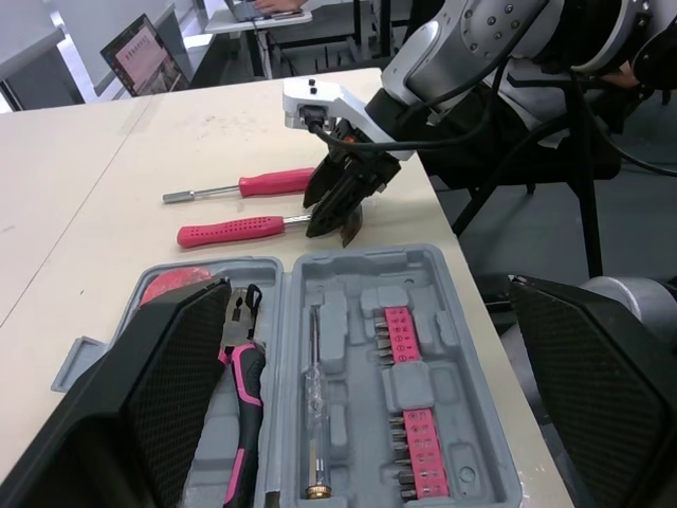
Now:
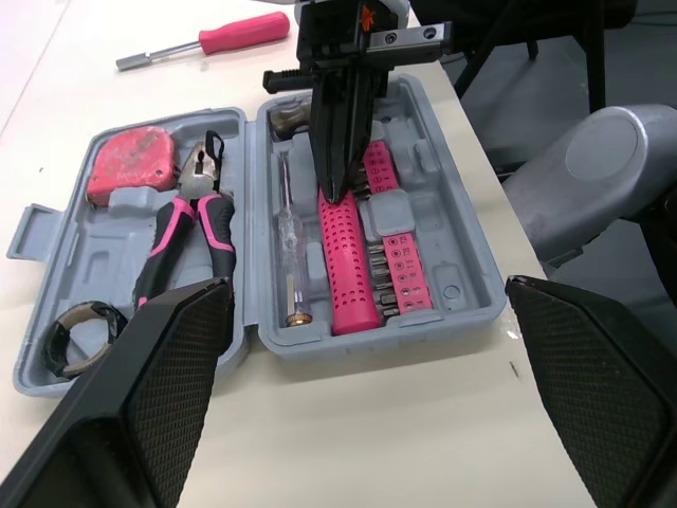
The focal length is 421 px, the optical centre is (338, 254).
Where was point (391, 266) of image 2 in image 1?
[411, 442]
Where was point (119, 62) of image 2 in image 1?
[165, 197]
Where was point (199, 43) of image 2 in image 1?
[238, 187]
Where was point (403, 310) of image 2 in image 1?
[421, 494]
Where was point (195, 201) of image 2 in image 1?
[230, 349]
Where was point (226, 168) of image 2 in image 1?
[261, 318]
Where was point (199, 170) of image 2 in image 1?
[236, 317]
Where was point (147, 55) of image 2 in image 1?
[191, 193]
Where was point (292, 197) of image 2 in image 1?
[320, 354]
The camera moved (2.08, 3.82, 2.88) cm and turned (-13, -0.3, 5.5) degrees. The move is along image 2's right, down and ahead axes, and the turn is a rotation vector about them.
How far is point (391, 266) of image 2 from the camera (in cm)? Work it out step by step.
In image 1: (411, 442)
Lens distortion: small
Corrected for the turn = (411, 442) rotated by (13, 0.3, -5.5) degrees = (420, 329)
Shift in y = 329 − 266 = 63 px
Pixels from centre = 329 − 254 = 75 px
Depth = (focal length × move down − pixels from centre × move ahead) ÷ shift = (421 × 3.82 − 75 × 2.88) ÷ 63 = (1608.22 − 216) ÷ 63 = 1392.22 ÷ 63 = 22.1 cm
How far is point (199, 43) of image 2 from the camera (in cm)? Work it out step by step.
In image 1: (238, 187)
Lens distortion: small
Corrected for the turn = (238, 187) rotated by (13, 0.3, -5.5) degrees = (223, 95)
Shift in y = 95 − 43 = 52 px
Pixels from centre = 95 − 254 = -159 px
Depth = (focal length × move down − pixels from centre × move ahead) ÷ shift = (421 × 3.82 − (-159) × 2.88) ÷ 52 = (1608.22 − (-457.92)) ÷ 52 = 2066.14 ÷ 52 = 39.7 cm
